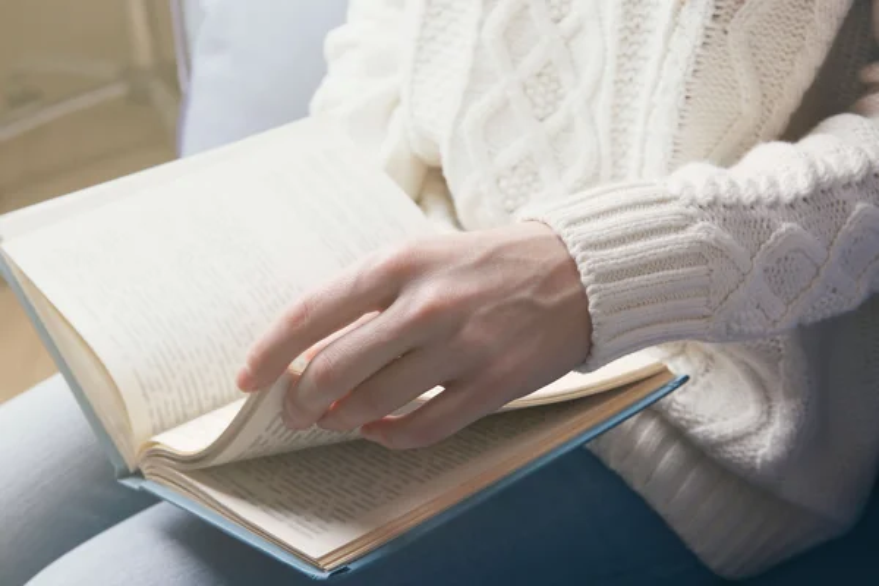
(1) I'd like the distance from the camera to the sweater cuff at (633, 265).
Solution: 75.6 centimetres.
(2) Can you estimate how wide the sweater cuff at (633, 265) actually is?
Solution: 7.8 centimetres.
